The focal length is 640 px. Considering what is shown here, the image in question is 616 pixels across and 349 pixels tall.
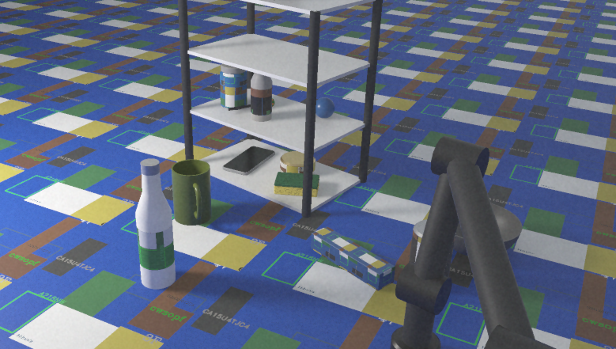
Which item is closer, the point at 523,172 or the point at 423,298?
the point at 423,298

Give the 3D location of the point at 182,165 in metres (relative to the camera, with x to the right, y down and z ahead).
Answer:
(-0.261, -0.020, 1.334)

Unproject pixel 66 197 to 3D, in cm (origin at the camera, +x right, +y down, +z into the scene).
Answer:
(-53.1, 5.0, 140.7)

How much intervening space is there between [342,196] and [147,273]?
514 millimetres

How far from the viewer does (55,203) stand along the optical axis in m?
1.380

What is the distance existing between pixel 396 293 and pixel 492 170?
2.567ft

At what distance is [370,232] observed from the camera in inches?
52.23

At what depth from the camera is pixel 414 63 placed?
2.458 metres

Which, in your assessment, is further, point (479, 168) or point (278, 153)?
point (278, 153)

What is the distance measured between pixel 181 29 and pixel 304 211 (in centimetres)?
48.4

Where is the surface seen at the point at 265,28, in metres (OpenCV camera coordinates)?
(-0.191, -0.655, 2.876)

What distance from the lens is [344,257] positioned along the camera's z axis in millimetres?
1190

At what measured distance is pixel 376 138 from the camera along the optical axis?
178.0 cm

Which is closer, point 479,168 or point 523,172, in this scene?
point 479,168

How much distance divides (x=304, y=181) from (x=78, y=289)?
485 mm

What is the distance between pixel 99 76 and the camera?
2.170 m

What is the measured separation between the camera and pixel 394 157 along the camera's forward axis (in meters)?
1.666

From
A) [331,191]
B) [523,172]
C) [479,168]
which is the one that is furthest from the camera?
[523,172]

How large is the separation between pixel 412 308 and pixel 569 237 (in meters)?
0.568

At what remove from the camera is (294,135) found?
54.57 inches

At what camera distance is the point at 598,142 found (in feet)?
5.968

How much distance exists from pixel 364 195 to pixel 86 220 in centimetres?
60.7

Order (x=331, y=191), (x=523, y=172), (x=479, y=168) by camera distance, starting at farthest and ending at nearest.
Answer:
(x=523, y=172) > (x=331, y=191) > (x=479, y=168)
